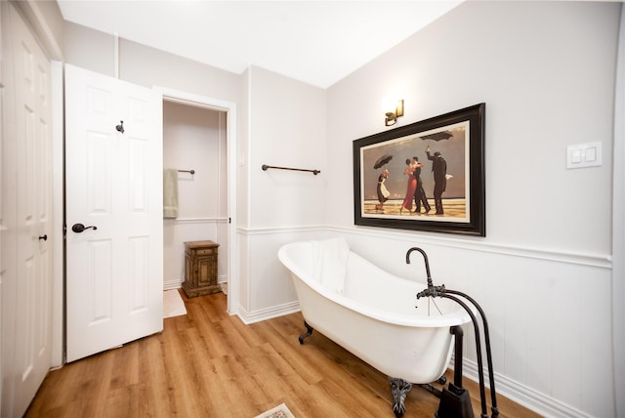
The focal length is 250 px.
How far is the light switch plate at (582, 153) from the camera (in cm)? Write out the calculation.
Edges: (566, 156), (602, 153)
Actual size ≈ 17.7 cm
Apparent size = √((602 − 566)² + (156 − 153)²) = 36 px
Distance from the camera = focal length × actual size ÷ apparent size = 250 × 17.7 ÷ 36 = 122.9 cm
